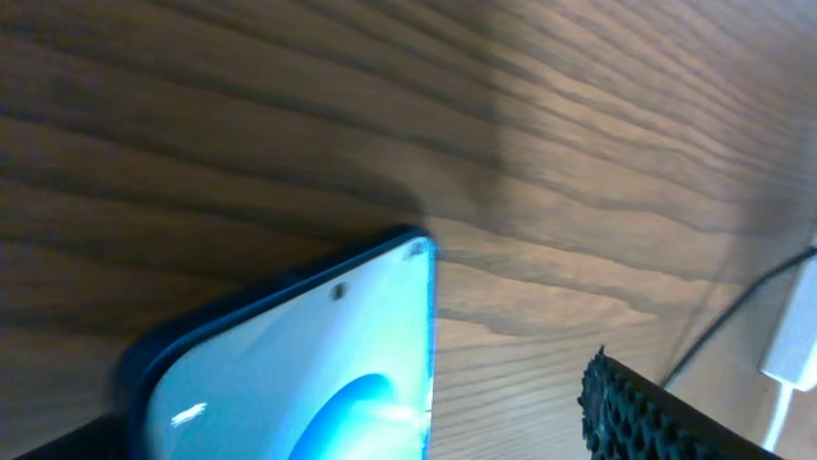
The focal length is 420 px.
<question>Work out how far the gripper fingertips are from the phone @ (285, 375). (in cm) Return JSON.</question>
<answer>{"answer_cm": 2.8}</answer>
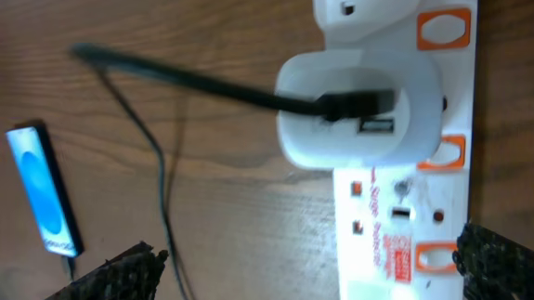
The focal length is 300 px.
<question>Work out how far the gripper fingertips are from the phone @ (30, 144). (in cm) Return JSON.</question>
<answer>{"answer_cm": 37.8}</answer>
